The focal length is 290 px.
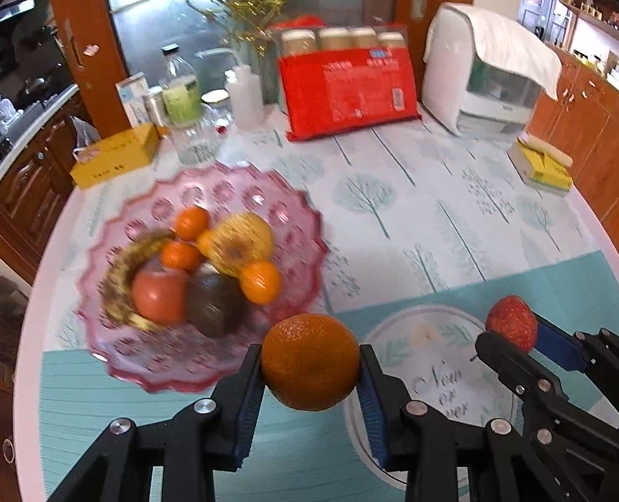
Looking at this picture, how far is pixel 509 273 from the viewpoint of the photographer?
0.333 meters

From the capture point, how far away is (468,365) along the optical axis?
0.862 ft

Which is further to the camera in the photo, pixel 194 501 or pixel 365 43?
pixel 365 43

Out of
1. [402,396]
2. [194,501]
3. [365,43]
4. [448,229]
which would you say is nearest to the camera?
[194,501]

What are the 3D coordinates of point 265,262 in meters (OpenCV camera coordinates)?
(-0.042, 0.011, 0.271)

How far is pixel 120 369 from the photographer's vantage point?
7.68 inches

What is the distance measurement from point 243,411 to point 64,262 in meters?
0.474

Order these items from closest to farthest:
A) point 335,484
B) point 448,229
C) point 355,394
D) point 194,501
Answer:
point 194,501
point 335,484
point 355,394
point 448,229

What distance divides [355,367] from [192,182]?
13.00 inches

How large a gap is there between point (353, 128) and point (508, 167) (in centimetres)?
33.9

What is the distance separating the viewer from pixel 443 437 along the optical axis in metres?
0.059

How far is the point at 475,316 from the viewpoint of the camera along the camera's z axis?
297mm

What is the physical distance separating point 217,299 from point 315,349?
0.557 ft

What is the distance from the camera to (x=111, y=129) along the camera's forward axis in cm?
55.2

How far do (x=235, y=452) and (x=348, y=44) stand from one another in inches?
21.98

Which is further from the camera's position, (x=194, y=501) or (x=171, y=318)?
(x=171, y=318)

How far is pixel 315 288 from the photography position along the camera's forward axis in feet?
0.792

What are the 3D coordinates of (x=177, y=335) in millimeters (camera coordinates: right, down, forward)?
(-138, 86, 270)

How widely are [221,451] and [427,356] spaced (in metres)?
0.265

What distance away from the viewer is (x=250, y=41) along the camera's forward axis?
1.643 feet

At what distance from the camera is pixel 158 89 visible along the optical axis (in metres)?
0.461

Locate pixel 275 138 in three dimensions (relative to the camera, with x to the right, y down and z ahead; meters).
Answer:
(-0.063, -0.209, 0.505)

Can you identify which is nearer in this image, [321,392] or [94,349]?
[321,392]
